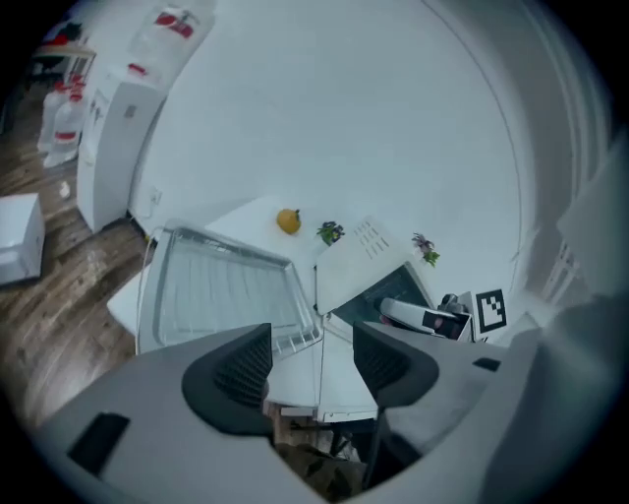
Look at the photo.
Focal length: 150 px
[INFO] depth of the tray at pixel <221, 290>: 9 inches.
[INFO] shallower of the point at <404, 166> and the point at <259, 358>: The point at <259, 358>.
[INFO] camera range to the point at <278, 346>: 9 inches.
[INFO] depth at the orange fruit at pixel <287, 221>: 21 inches.
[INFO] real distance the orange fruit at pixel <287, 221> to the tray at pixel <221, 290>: 14 inches.
